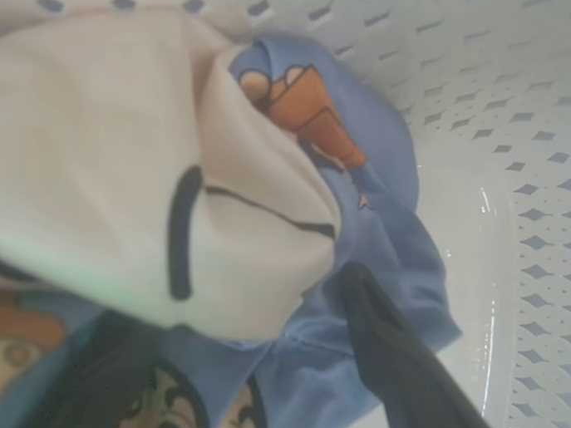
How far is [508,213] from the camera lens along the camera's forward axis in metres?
0.170

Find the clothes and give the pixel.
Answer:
(66, 179)

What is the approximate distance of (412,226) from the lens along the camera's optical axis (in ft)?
0.383

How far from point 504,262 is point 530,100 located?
72 mm

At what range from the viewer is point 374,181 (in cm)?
11.2

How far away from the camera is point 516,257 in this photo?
17.0cm

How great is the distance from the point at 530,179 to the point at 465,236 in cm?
3.3

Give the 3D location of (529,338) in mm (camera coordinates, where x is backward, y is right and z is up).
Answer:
(-169, 101, -52)

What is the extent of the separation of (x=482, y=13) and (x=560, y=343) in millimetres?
133

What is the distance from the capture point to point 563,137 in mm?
139

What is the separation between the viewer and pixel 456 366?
0.599ft

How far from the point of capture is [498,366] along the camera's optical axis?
0.178 meters

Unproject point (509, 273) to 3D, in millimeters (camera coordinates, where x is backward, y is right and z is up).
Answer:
(-173, 94, -25)

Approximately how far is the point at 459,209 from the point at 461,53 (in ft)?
0.263

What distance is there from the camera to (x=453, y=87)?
5.00 inches
